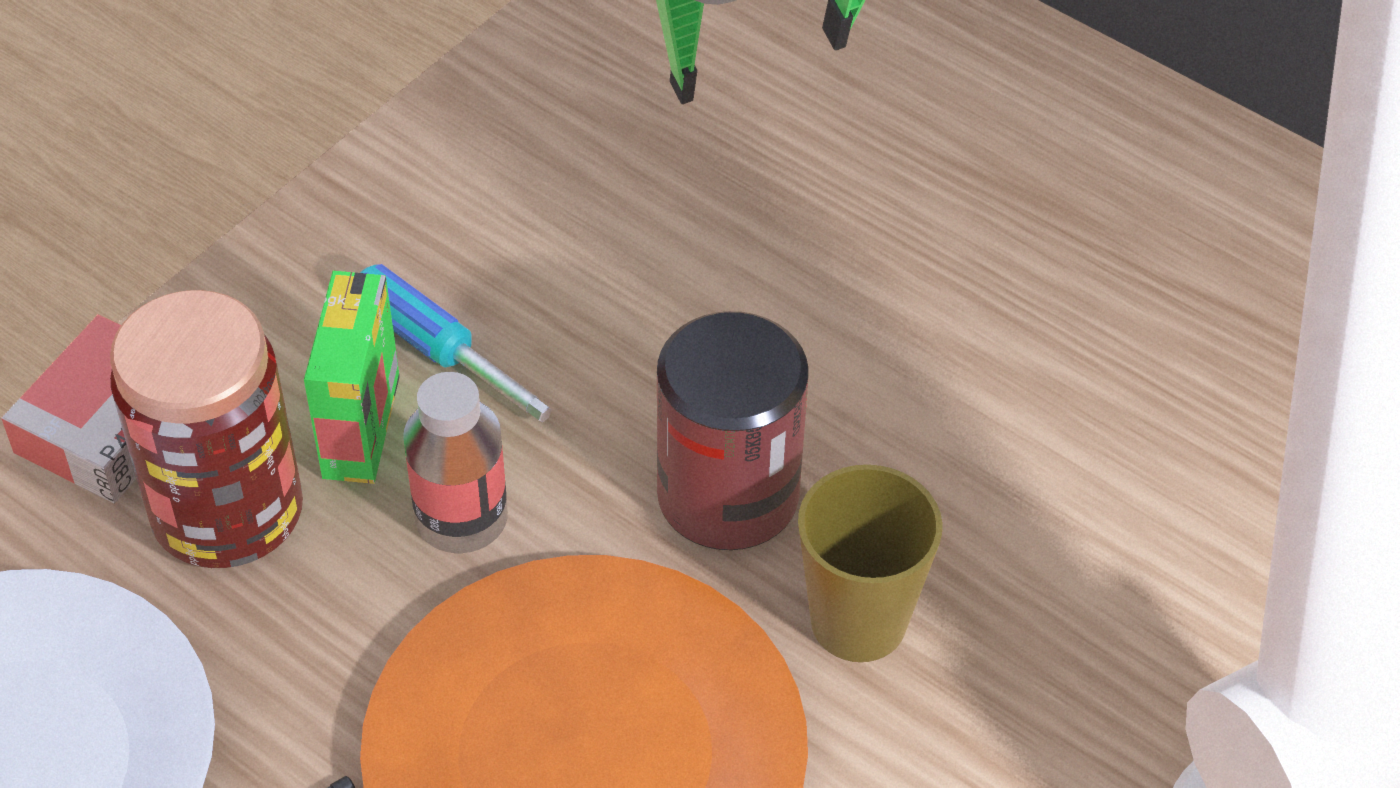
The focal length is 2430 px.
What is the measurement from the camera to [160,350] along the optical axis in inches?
45.28

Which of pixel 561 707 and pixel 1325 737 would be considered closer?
pixel 1325 737

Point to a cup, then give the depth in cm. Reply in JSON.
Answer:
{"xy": [870, 543], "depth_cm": 121.1}

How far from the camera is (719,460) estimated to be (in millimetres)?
1183

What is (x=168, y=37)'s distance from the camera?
2.460 meters

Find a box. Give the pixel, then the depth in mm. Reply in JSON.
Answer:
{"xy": [352, 376], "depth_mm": 1206}

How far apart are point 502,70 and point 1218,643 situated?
21.68 inches

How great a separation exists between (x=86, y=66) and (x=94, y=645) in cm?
135.3

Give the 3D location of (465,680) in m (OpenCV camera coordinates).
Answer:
(-0.115, 0.140, 1.190)

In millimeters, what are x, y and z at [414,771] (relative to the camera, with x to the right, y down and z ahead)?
(-136, 179, 1155)

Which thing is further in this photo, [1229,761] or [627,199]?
[627,199]

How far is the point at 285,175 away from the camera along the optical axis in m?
2.345

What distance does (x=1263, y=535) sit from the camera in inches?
49.54

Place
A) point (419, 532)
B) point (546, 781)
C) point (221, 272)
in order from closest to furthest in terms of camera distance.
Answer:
point (546, 781) → point (419, 532) → point (221, 272)

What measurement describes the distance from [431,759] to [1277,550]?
424 millimetres

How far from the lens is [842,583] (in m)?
1.141

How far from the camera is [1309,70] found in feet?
4.585

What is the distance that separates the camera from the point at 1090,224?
4.559 ft

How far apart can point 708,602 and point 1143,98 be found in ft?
1.481
